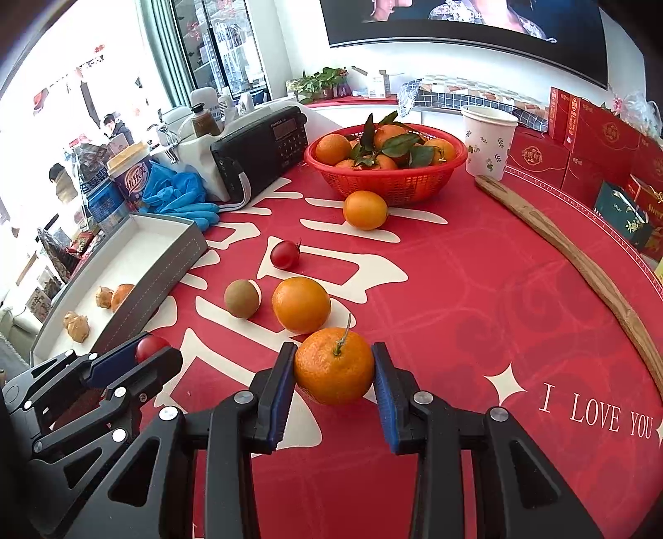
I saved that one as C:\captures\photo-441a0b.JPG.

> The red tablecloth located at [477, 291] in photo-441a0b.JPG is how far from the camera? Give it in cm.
approximately 15.7 cm
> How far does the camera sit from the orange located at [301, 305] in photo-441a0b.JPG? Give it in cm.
approximately 14.0 cm
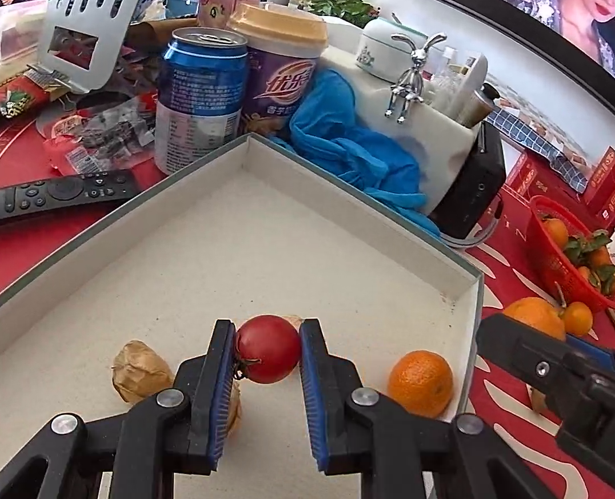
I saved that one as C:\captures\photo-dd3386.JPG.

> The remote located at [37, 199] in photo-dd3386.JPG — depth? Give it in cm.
approximately 17.4 cm
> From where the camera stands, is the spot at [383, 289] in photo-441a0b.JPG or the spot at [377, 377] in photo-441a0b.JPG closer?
the spot at [377, 377] in photo-441a0b.JPG
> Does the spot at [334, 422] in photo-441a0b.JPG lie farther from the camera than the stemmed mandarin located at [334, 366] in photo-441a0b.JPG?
yep
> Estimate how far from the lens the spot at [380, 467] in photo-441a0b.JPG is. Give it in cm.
approximately 10.0 cm
